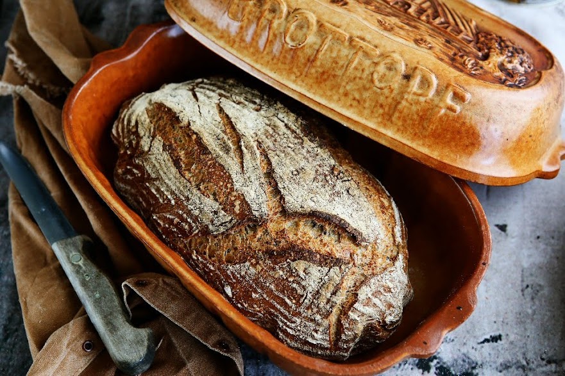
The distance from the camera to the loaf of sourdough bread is 53.6 centimeters.
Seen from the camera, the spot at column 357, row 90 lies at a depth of 54.5 centimeters.
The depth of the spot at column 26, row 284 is 59.4 centimeters.
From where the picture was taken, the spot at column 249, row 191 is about 54.3 centimeters away.
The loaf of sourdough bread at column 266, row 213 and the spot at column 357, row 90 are 11.1 centimeters apart.
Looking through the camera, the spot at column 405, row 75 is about 53.6 centimeters away.
